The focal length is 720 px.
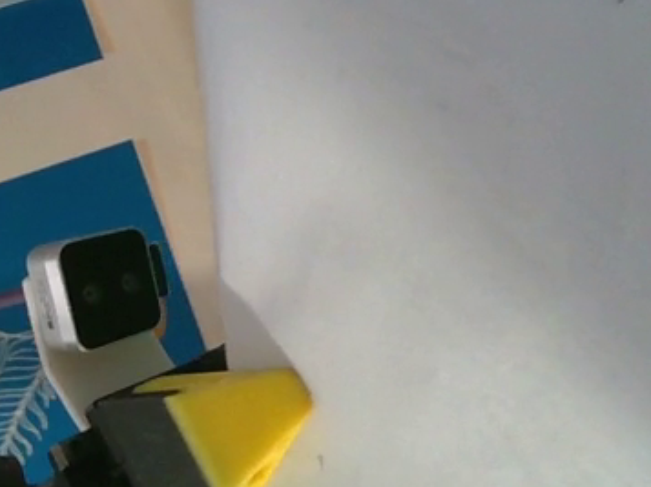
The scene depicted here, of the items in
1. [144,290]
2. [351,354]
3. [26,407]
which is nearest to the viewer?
[351,354]

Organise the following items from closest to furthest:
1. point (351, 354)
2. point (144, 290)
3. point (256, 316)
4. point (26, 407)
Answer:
point (351, 354) < point (256, 316) < point (144, 290) < point (26, 407)

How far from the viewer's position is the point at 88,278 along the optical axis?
264 millimetres

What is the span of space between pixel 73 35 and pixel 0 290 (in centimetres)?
33.3

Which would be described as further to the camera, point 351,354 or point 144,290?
point 144,290

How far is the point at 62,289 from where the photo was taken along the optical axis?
0.845 ft

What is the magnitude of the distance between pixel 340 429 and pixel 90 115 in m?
0.780

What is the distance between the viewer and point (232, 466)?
7.96 inches

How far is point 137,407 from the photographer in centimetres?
21.4

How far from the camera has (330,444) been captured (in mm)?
209

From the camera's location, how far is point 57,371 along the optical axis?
0.267 metres

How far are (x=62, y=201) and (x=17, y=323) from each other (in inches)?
6.33

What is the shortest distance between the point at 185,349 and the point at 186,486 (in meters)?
0.708

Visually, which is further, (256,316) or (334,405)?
(256,316)

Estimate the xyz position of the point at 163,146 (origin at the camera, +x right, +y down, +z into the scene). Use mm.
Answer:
(-208, -123, 911)

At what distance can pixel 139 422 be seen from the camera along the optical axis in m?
0.215

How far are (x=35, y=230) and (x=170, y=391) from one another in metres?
0.725

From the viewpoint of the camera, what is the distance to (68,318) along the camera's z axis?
258 millimetres

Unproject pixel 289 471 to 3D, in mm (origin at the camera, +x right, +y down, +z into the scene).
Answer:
(-12, 73, 227)

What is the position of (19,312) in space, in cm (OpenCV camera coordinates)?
(-37.6, 8.5, 85.3)

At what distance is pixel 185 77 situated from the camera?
36.29 inches

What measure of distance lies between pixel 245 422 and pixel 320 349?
0.100 ft

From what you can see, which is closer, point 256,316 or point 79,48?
point 256,316
